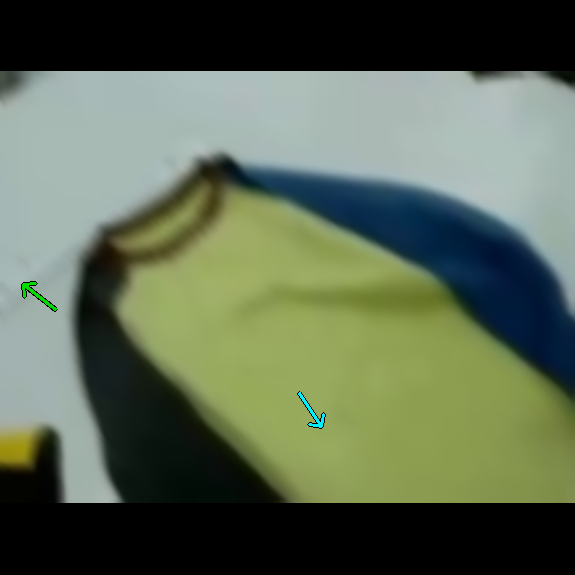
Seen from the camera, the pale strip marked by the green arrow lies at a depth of 378mm.
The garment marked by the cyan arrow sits 264mm from the camera.
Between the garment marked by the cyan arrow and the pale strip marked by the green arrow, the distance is 312mm.
